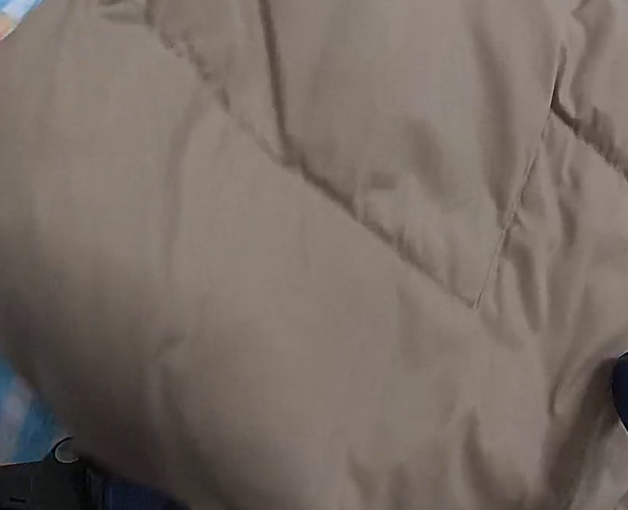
<question>Is the camera more than 20 cm away from the folded tan puffer jacket located at (348, 119)? Return JSON.</question>
<answer>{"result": false}</answer>
<question>how far away is the surface at (526, 364) from the camera in this shot
(Unit: cm) Return JSON.</question>
<answer>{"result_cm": 9.8}</answer>
<question>Work out how far the surface at (528, 185) is from the camera's viewpoint. (Unit: cm) Return JSON.</question>
<answer>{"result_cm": 10.2}</answer>
<question>How far is the surface at (338, 232) from where the picture was taken? (Unit: cm) Return JSON.</question>
<answer>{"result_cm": 8.7}</answer>
<question>Please tell me the depth of the surface at (210, 487) as seen from the camera. (Unit: cm) Return JSON.</question>
<answer>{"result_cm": 7.6}</answer>
